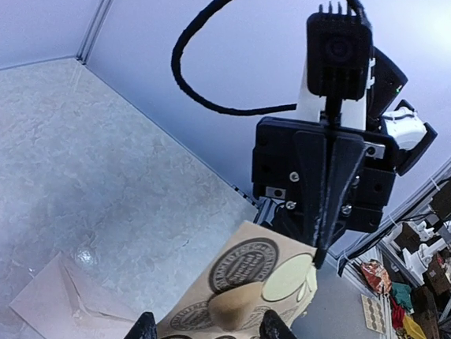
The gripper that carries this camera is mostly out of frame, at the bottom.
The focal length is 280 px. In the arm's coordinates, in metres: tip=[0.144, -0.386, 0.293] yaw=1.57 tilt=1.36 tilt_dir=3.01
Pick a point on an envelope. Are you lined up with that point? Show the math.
Envelope: pixel (82, 318)
Spot straight below the gripper: (196, 330)
Offset right in the picture ≈ -0.019 m
Offset up in the picture ≈ 0.088 m
Picture right, in the arm's axes = (cos(yaw), sin(yaw)) = (cos(1.57), sin(1.57)) = (0.001, 1.000)
Picture up, in the arm's axes = (-sin(yaw), cos(yaw)) = (-1.000, 0.001)
Move = offset right * picture right + offset up * picture up = -0.019 * (0.001, 1.000) + 0.088 * (-1.000, 0.001) = (-0.088, -0.019) m
Goal = tip + move = (0.144, -0.386) + (-0.088, -0.019) = (0.056, -0.405) m
Length of the move = sqrt((-0.088)^2 + (-0.019)^2) = 0.090 m
Lined up (within 0.02 m)? 0.090 >= 0.02, so no
